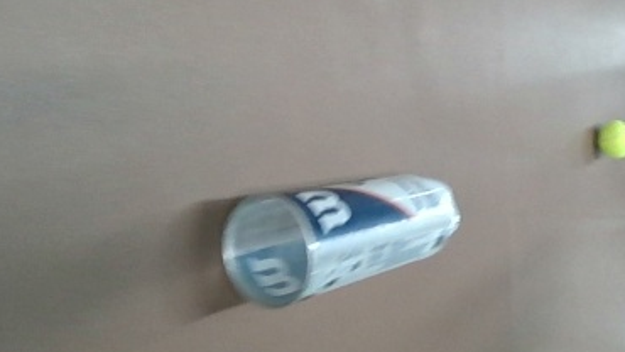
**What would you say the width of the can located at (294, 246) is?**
Around 7.0 cm.

